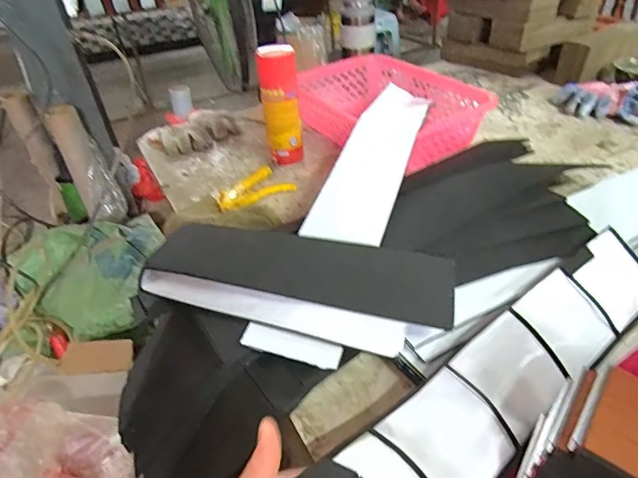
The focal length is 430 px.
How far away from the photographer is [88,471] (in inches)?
32.93

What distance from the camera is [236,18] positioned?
34.53 inches

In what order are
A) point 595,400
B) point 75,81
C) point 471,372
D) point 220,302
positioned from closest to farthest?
1. point 595,400
2. point 471,372
3. point 220,302
4. point 75,81

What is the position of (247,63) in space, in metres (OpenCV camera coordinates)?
(-0.155, -0.381, 0.939)

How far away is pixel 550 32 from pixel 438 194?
31.94 inches

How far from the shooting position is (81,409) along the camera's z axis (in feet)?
3.043

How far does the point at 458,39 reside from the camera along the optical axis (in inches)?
46.99

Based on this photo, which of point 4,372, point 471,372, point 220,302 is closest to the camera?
point 471,372

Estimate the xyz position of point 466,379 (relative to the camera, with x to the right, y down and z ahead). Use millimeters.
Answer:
(133, 126, 389)

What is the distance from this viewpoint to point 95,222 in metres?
1.390

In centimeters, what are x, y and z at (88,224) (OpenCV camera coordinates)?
(-72.9, -4.5, 136.5)

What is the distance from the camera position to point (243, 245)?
49.3 cm

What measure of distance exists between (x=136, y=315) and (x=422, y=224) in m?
0.860

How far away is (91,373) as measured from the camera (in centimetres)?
99.0

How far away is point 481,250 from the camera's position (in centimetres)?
49.9

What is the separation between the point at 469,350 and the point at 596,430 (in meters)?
0.131

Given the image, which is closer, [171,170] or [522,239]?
[522,239]

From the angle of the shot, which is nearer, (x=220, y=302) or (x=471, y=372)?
(x=471, y=372)

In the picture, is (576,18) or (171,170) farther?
(576,18)

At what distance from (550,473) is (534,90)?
0.943 meters

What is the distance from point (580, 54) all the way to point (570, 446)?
3.250ft

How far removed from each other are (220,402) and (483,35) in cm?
114.1

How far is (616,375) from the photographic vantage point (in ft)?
1.019
